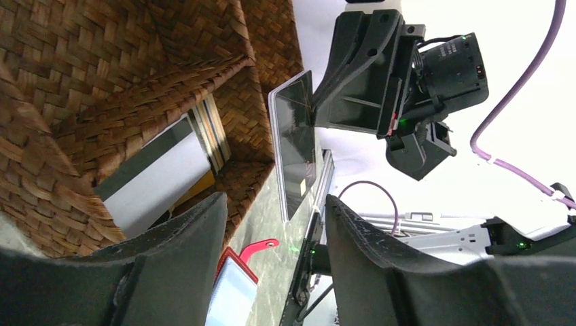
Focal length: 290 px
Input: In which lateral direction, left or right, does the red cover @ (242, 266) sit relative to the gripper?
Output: left
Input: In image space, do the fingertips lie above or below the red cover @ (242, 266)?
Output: above
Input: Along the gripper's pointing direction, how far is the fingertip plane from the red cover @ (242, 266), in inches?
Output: 2.0
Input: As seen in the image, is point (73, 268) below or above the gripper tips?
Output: below
